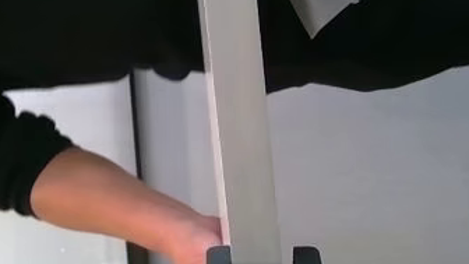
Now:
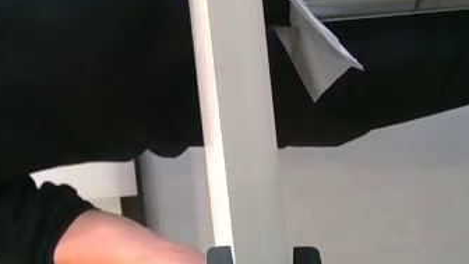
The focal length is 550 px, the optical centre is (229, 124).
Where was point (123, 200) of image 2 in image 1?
hidden
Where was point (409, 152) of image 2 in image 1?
[388, 143]
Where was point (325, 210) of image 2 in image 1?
[311, 195]
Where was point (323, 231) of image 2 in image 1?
[308, 215]
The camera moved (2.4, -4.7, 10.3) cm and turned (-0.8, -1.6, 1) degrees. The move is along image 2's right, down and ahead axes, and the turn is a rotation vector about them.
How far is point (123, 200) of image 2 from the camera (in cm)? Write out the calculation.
Same point in image 1: hidden, so can't triangulate
Estimated depth ≈ 128.5 cm
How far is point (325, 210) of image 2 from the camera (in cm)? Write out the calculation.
Same point in image 1: (311, 195)
Lens distortion: small
Corrected for the turn = (311, 195) rotated by (0.8, 1.6, -1) degrees = (328, 186)
Disparity in y = 186 − 210 = -24 px
Pixels from centre = 186 − 124 = 62 px
Depth = (focal length × move down − pixels from centre × move ahead) / disparity = (550 × (-4.7) − 62 × 10.3) / (-24) = (-2585 − 638.6) / (-24) = -3223.6 / (-24) = 134.3 cm
